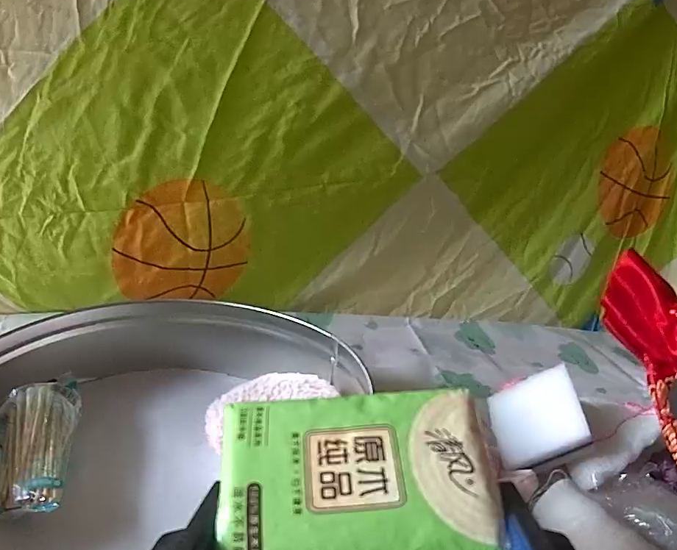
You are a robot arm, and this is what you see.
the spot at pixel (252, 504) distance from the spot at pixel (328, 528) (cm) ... 1.8
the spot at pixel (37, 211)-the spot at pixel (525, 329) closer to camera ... spot at pixel (37, 211)
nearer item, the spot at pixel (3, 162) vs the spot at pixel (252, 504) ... spot at pixel (252, 504)
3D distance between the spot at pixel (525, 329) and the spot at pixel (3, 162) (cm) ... 63.2
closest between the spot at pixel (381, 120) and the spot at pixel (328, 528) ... spot at pixel (328, 528)
